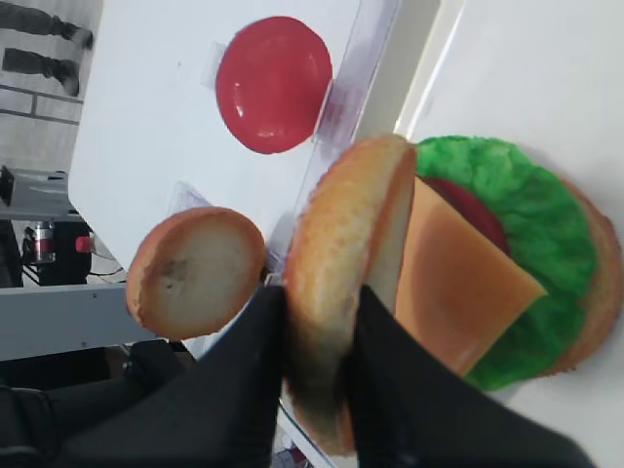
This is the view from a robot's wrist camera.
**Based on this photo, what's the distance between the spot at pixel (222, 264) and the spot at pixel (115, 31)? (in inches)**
15.4 inches.

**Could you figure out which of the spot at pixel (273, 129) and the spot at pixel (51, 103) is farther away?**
The spot at pixel (51, 103).

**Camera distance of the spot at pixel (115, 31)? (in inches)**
22.4 inches.

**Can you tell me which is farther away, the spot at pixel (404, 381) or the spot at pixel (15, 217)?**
The spot at pixel (15, 217).

